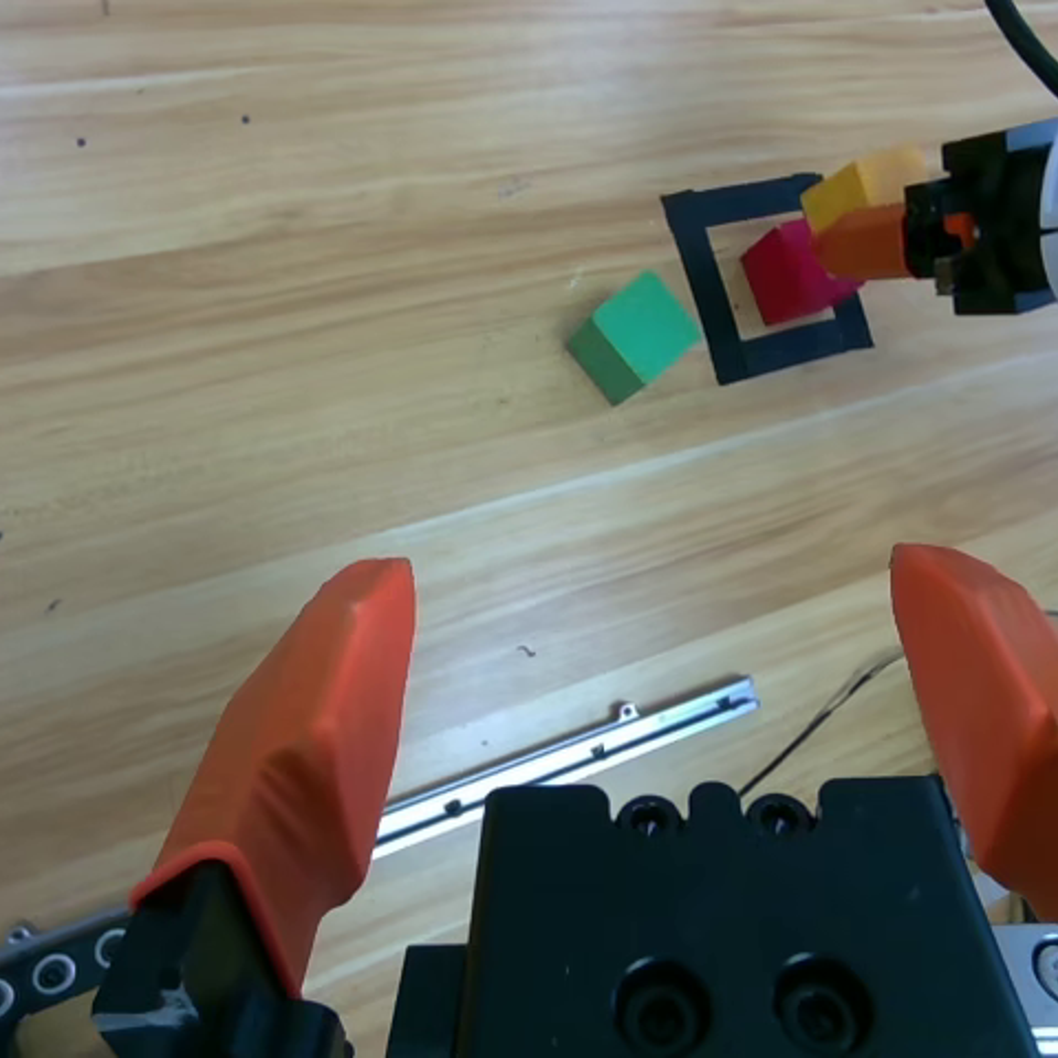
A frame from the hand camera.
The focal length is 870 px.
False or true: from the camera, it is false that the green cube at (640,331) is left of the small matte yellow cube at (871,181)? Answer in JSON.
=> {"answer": "false"}
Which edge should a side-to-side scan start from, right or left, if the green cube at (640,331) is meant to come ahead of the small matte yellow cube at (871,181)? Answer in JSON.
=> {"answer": "left"}
